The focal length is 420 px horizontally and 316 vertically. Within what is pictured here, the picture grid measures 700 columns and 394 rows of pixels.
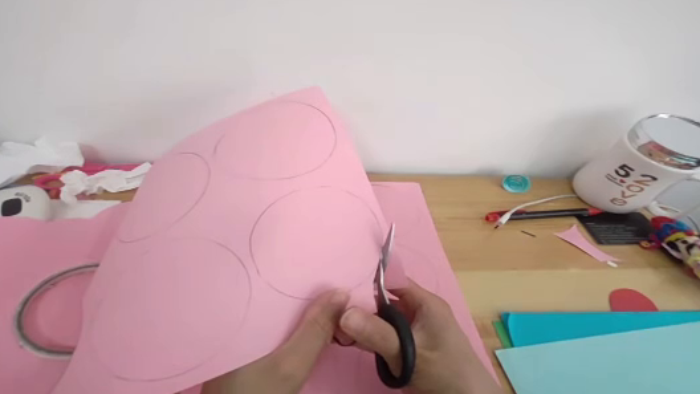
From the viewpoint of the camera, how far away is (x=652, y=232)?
465 millimetres

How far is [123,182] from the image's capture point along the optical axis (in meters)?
0.423

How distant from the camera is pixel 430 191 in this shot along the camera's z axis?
484 millimetres

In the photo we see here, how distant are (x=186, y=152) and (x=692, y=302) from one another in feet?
1.549

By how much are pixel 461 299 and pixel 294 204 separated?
20.4 cm

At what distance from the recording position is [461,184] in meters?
0.498

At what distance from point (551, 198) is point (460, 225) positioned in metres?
0.129

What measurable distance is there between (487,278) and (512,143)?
0.270 metres

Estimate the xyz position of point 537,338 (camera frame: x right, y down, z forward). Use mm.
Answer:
(146, 140, 369)

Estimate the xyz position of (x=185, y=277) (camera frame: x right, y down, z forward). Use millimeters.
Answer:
(-88, 54, 239)

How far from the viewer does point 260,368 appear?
237 millimetres

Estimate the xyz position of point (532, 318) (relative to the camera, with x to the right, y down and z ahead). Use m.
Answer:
(0.148, 0.125, 0.382)

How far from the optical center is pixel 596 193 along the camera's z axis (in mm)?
481

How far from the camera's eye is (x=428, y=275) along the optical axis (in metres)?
0.398

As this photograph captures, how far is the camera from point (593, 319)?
1.278ft

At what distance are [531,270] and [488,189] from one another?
12.7 centimetres

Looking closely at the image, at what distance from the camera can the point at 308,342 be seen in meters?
0.245

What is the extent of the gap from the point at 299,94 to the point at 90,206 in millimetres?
243
